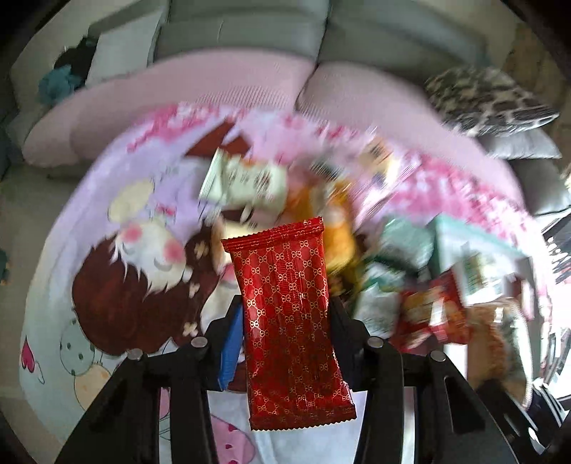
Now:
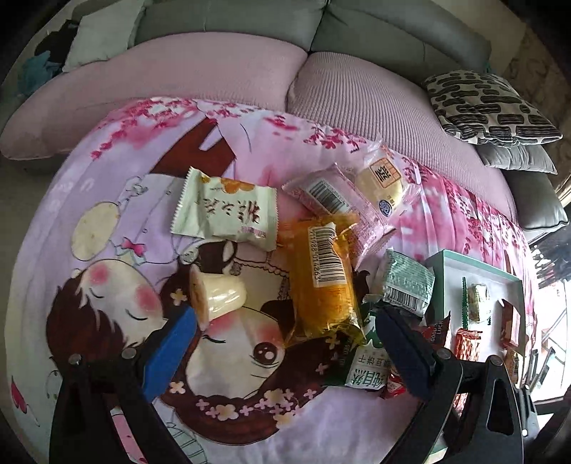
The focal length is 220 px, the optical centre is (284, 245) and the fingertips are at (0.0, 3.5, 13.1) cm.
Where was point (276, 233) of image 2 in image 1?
[285, 198]
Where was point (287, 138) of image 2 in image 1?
[296, 132]
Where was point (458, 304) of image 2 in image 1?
[461, 267]
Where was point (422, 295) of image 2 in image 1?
[418, 252]
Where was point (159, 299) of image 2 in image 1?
[184, 251]
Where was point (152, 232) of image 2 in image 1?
[182, 199]
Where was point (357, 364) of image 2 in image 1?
[362, 308]
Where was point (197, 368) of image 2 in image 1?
[211, 311]
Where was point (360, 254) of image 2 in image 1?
[358, 215]
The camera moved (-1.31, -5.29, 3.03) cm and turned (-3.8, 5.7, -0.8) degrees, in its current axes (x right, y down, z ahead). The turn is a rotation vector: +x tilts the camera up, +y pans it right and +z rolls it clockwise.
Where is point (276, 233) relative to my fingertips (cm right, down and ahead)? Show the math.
In image 1: (285, 198)
Lens distortion: small
With the camera's turn undone = (285, 198) rotated by (3.8, -5.7, 0.8) degrees = (264, 182)
Parallax in y = 182 - 233 = -51 px
Pixels from centre = 182 - 245 = -63 px
Depth = (focal length * move down - pixels from centre * move ahead) / parallax = (220 * (-5.29) - (-63) * 3.03) / (-51) = (-1163.8 - (-190.89)) / (-51) = -972.91 / (-51) = 19.1 cm
Right of the camera = (x - centre x) * depth / focal length = (276 - 284) * 19.1 / 220 = -0.7 cm
Down from the camera = (y - centre y) * depth / focal length = (233 - 245) * 19.1 / 220 = -1.0 cm
Offset = (right, down, depth) - fingertips = (-0.7, -1.0, 19.1) - (0.0, 3.5, 13.1) = (-0.7, -4.5, 6.0) cm
If I closed now, would that point be between the fingertips? no
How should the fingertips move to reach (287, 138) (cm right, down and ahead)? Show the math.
In image 1: (296, 132)
Lens distortion: too large to triangulate
Estimated depth ~ 25.4 cm
Right of the camera ~ 0.3 cm
Down from the camera ~ -13.5 cm
Offset = (right, down, depth) - fingertips = (0.3, -13.5, 25.4) - (0.0, 3.5, 13.1) = (0.3, -17.0, 12.3) cm
If I closed now, would that point be between the fingertips? no
